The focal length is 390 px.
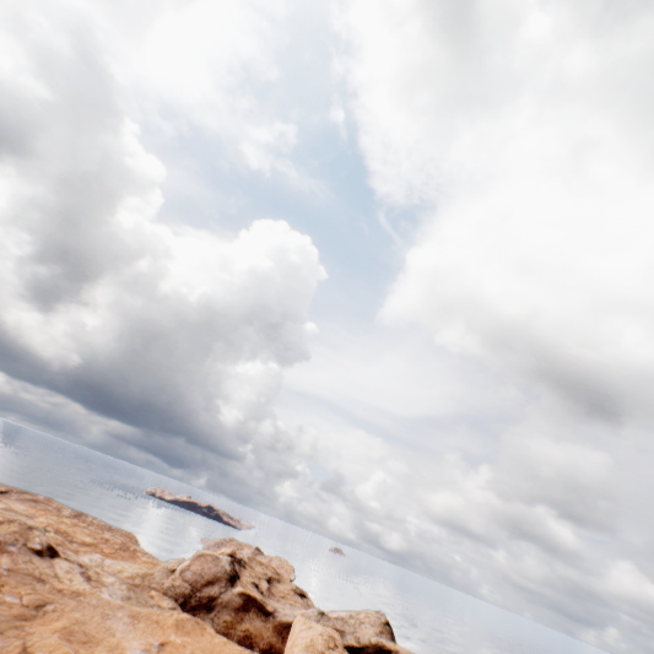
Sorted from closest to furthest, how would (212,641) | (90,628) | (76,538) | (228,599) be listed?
(90,628)
(212,641)
(228,599)
(76,538)

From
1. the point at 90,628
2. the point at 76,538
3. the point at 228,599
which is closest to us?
the point at 90,628

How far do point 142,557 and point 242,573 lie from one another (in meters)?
12.9

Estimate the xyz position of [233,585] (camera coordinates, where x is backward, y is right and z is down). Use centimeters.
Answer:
(-3969, -981, 2682)

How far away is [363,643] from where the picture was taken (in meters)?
36.8

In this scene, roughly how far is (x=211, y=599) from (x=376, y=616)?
1787 centimetres

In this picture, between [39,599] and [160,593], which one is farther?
[160,593]

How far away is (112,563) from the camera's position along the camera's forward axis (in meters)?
40.9

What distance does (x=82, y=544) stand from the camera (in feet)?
140

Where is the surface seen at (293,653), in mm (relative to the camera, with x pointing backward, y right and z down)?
(-27984, -2537, 23707)

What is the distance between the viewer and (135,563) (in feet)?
146

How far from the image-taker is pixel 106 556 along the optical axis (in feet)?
141

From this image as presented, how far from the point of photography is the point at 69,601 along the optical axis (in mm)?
23711

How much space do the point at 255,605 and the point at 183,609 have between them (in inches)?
279

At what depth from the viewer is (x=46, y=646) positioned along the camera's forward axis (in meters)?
16.6

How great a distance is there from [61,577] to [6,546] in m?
4.38

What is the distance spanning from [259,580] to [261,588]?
106cm

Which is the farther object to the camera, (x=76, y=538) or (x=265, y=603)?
(x=76, y=538)

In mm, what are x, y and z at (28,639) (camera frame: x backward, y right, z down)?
(-17143, -13698, 14350)

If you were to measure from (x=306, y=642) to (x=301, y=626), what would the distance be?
4456 mm

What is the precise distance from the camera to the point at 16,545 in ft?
81.2

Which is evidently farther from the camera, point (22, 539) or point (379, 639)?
point (379, 639)

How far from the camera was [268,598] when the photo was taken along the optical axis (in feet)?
142
